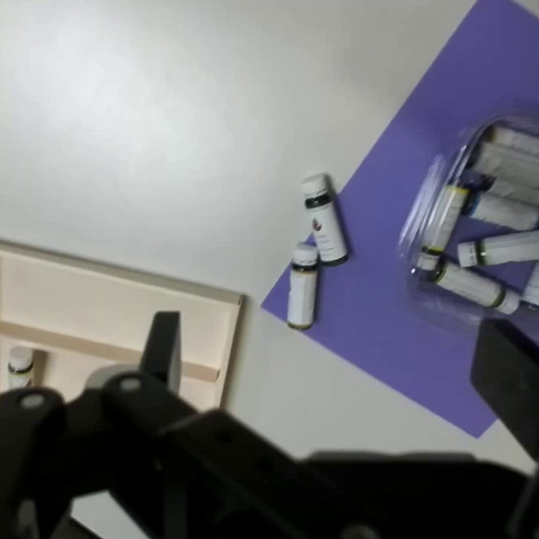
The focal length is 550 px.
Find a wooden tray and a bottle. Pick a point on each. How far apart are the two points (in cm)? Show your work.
Wooden tray: pixel (57, 304), depth ≈ 55.7 cm
Bottle: pixel (326, 229), depth ≈ 47.2 cm
Difference across the image ≈ 26.7 cm
Depth difference = 55.7 - 47.2 = 8.5 cm
Straight-line distance = sqrt(difference across the image^2 + depth difference^2) = sqrt(26.7^2 + 8.5^2) = 28.0 cm
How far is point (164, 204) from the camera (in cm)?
50.8
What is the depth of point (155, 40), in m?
0.461
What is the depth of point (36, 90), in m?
0.487
